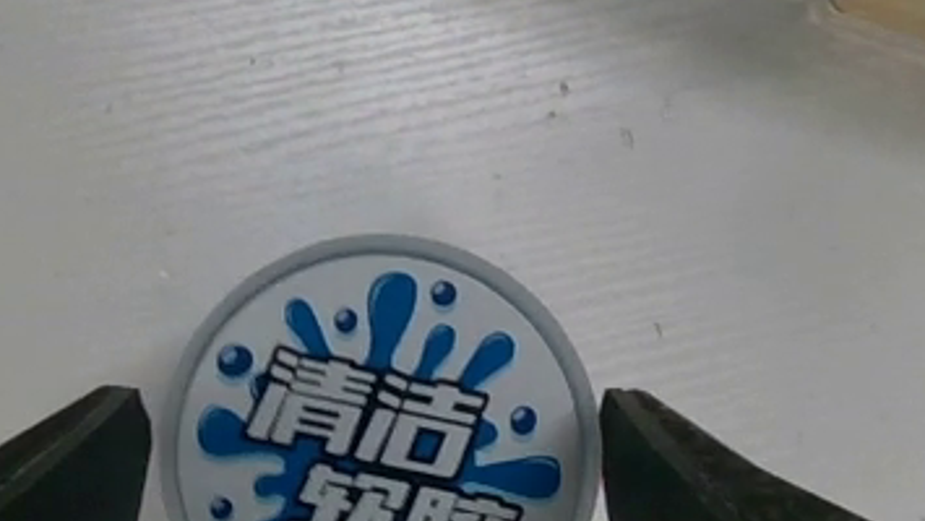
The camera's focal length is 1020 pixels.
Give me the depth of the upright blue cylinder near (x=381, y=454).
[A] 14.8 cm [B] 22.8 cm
[A]
